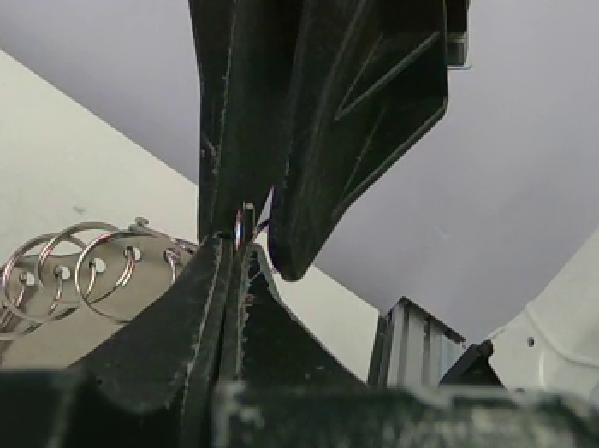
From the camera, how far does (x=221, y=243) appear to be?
0.455ft

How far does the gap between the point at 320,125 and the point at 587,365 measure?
389 millimetres

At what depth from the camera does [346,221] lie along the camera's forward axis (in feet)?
2.706

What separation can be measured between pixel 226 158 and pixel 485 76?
2.083 ft

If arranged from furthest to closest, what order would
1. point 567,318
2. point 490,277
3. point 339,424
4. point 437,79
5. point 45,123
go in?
point 490,277
point 45,123
point 567,318
point 437,79
point 339,424

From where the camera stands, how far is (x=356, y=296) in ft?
2.621

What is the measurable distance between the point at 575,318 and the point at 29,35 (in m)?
0.698

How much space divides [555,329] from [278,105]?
0.363 m

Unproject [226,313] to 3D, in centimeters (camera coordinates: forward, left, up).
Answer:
(10.0, 1.1, -1.3)

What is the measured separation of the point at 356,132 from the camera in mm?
173

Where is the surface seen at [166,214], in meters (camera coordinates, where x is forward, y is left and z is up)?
(0.700, 0.139, 0.010)

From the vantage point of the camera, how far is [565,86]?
722 mm

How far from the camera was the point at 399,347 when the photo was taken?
29.89 inches

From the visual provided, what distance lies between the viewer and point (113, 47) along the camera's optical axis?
79.8 centimetres

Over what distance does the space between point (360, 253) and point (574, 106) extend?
0.293 meters

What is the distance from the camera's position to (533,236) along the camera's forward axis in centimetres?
78.9

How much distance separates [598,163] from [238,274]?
2.340 feet

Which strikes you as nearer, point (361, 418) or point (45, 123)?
point (361, 418)

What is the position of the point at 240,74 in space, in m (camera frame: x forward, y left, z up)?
(0.156, 0.014, 0.035)

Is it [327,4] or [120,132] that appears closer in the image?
[327,4]

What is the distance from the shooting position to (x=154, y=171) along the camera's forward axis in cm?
75.5

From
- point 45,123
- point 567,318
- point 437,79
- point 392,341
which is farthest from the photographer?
point 392,341
